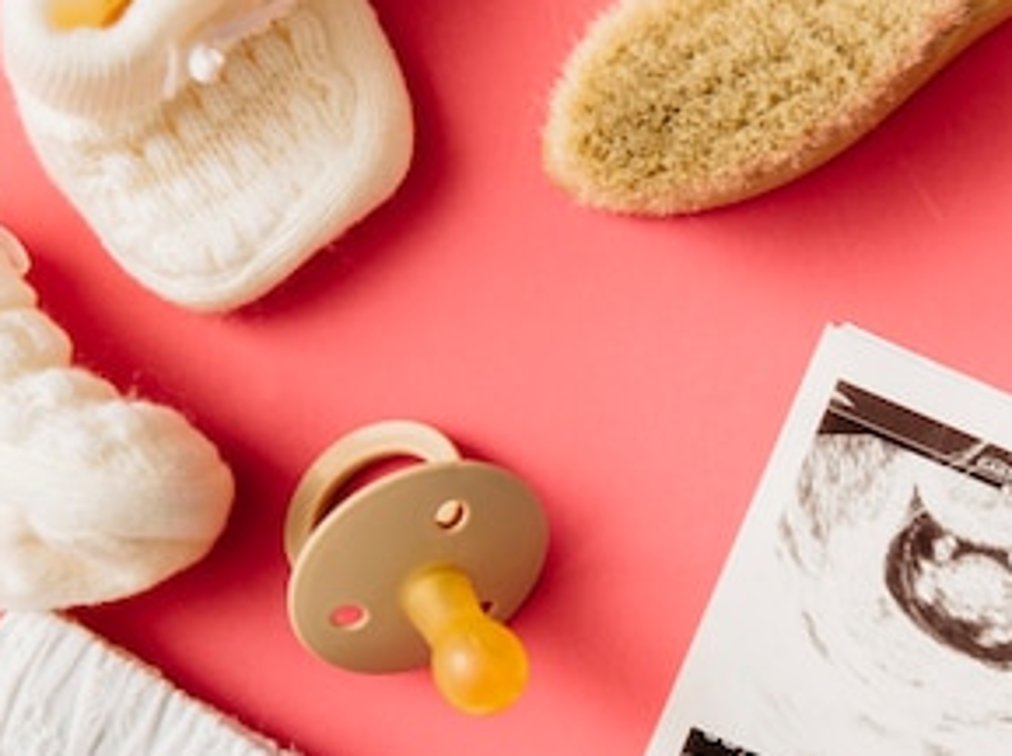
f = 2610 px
Prompt: 16 centimeters: is the pacifier near (x=414, y=561) farther than that from the camera? (yes/no)
Response: Yes.

Prompt: How far are the pacifier near (x=414, y=561) and the ultrasound photo print near (x=1006, y=708) from each other? Round it.
Response: 10 centimeters.

Prompt: Quick one: depth of the ultrasound photo print near (x=1006, y=708)? Round it.
Response: 42 centimeters.

